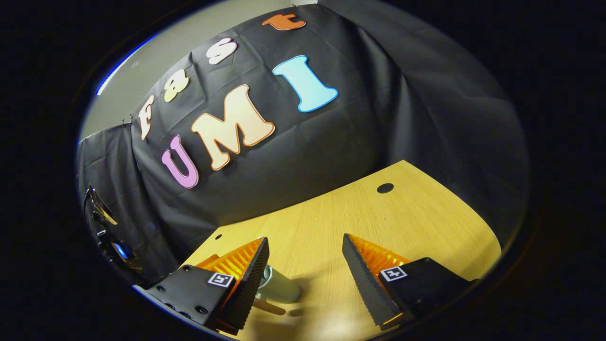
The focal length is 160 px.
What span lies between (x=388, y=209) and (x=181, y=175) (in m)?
0.953

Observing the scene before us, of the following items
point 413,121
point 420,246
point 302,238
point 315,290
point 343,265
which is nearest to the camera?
point 420,246

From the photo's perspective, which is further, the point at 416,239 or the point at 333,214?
the point at 333,214

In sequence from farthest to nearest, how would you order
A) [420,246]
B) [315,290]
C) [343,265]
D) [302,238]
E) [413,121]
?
[413,121], [302,238], [343,265], [315,290], [420,246]

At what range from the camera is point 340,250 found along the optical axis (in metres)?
0.271

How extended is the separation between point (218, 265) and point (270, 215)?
55.9 cm

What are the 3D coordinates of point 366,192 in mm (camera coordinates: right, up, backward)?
(189, -58, -424)

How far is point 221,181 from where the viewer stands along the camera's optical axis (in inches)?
26.02

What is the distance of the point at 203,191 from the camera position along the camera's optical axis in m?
0.685

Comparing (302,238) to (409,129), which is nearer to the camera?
(302,238)

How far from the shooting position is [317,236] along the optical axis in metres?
0.355

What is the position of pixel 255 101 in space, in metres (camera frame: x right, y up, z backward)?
(-0.196, 0.345, -0.541)

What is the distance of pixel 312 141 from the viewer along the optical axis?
55.3 cm

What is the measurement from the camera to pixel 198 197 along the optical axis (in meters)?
0.697

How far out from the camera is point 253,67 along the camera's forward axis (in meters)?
0.493

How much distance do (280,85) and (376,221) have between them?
617mm

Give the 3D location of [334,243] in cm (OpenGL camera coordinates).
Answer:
(6.9, -17.1, -29.9)

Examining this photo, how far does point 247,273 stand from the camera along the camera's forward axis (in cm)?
7.6

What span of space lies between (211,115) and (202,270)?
2.408ft

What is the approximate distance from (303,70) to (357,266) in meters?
0.668

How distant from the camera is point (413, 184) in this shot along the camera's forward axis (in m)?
0.325

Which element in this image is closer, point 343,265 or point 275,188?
point 343,265

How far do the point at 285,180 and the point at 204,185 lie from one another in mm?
445
